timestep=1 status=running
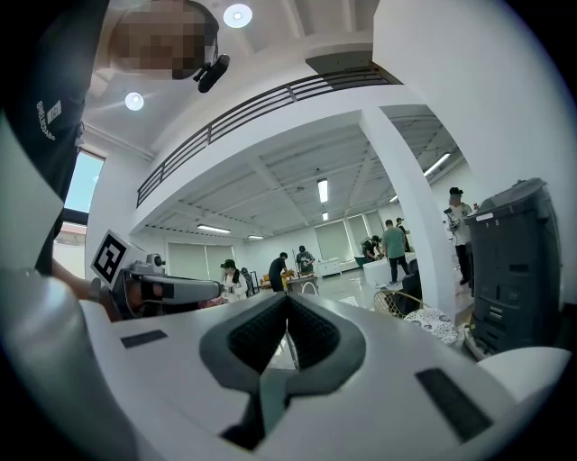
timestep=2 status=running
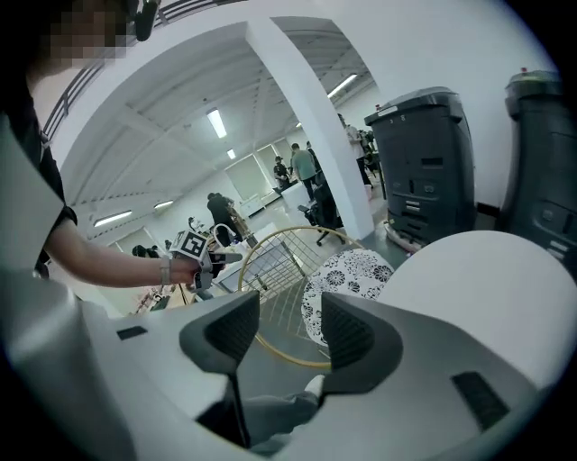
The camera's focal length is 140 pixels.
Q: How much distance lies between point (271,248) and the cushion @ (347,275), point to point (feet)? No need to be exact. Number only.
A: 2
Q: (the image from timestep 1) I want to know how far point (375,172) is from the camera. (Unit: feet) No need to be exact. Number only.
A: 10
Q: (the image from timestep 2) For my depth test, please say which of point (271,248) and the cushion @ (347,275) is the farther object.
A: point (271,248)
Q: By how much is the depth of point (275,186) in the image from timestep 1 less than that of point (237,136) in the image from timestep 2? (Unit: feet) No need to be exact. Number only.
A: 4
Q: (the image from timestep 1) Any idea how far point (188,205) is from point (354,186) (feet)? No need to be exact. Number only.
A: 14
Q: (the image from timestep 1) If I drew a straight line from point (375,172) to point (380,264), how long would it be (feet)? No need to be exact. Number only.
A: 8
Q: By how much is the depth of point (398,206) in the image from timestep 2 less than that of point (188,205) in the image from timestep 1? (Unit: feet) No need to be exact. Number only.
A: 6
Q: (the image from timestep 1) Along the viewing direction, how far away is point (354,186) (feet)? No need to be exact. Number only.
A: 12
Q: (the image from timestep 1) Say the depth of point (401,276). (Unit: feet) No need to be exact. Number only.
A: 9
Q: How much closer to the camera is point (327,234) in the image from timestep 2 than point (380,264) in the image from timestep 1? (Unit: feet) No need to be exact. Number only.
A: 3
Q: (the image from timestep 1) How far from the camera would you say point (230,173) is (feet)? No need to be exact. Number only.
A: 7
